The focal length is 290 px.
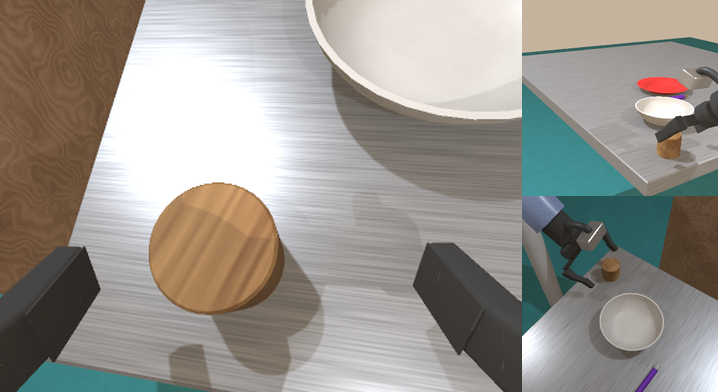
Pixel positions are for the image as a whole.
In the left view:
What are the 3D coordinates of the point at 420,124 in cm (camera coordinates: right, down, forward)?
(7.5, -3.3, 13.7)

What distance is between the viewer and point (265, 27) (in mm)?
169

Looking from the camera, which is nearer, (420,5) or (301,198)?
(301,198)

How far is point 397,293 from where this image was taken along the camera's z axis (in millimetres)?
114

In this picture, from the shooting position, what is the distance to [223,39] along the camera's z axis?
17.0 cm

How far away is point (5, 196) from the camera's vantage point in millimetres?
446

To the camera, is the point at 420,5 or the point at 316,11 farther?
the point at 420,5

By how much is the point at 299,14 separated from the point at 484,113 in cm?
11.6

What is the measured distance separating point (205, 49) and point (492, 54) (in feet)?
0.48

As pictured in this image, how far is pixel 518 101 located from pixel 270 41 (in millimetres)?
119

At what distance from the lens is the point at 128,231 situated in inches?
5.42

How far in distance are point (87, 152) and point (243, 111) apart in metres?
0.57

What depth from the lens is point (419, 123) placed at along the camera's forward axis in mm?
137

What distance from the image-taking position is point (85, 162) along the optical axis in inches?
23.55

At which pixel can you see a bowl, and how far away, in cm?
[453,39], 14.6 cm

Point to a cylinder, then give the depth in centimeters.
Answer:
(216, 249), 8.9 centimeters

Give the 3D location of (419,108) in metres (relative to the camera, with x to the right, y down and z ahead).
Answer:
(0.056, -0.031, 0.103)

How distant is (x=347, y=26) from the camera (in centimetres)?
15.0
